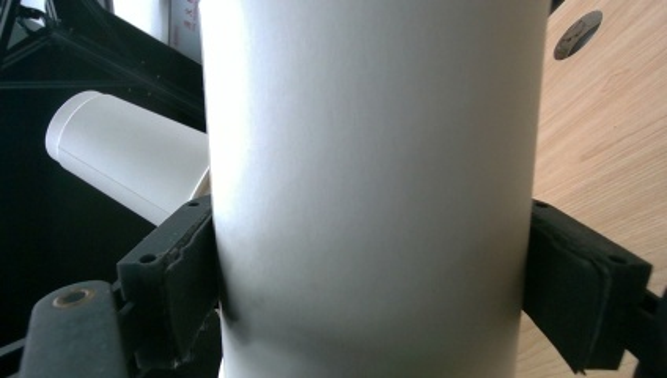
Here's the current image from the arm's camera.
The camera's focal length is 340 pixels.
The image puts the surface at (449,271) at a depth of 2.5 in.
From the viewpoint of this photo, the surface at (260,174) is 2.5 in away.
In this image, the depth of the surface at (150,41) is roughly 65.8 in.
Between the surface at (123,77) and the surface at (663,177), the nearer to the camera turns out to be the surface at (663,177).
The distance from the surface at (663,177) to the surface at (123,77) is 76.5 in.
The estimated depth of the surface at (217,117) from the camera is 2.7 in.
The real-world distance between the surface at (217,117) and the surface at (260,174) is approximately 0.6 in.
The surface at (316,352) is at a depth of 2.7 in.
